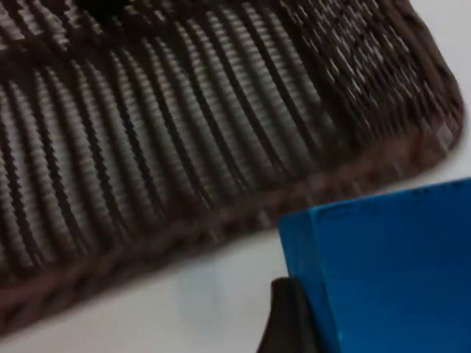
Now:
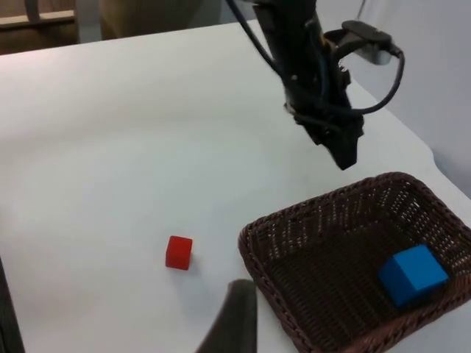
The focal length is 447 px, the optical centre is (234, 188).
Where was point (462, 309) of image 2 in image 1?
out of view
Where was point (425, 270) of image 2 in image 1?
out of view
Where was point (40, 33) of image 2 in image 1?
out of view
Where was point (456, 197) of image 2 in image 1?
out of view
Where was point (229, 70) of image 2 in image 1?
out of view
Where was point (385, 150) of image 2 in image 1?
out of view
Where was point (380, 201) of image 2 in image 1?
out of view
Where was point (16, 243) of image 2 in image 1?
out of view
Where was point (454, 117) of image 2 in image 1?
out of view
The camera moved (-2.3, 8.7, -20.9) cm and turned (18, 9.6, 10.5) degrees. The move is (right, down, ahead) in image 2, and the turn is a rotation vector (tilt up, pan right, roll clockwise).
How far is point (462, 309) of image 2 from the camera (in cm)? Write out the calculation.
In image 1: out of view, so can't triangulate
Depth ≈ 60.5 cm
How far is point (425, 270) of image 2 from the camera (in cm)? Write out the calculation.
In image 1: out of view, so can't triangulate
Depth ≈ 55.4 cm
